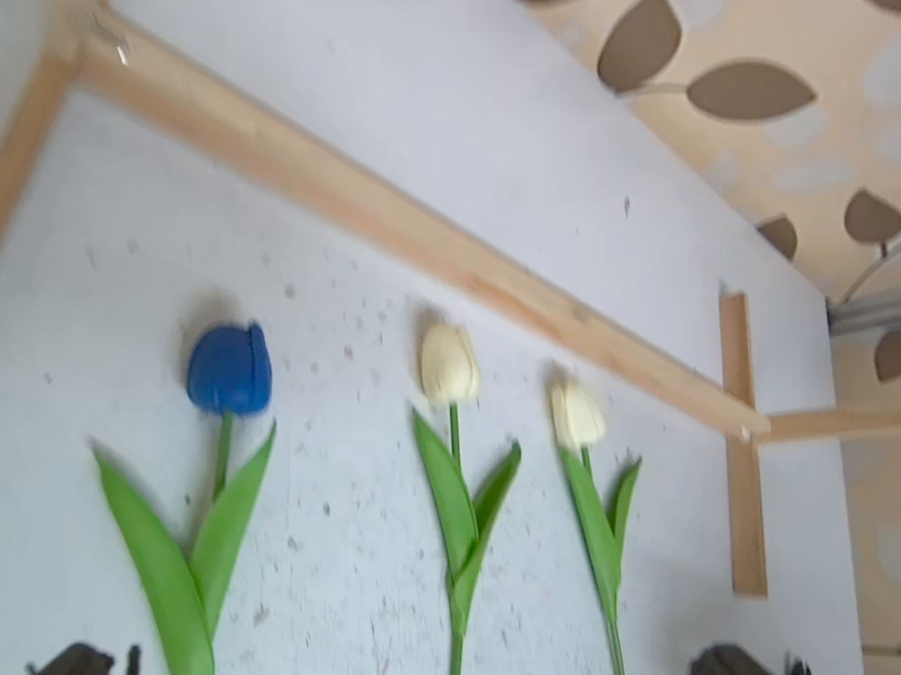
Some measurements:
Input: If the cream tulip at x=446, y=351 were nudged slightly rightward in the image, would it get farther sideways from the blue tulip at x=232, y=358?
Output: Yes.
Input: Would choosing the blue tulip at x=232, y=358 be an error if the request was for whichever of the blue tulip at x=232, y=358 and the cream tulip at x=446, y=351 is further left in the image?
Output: No.
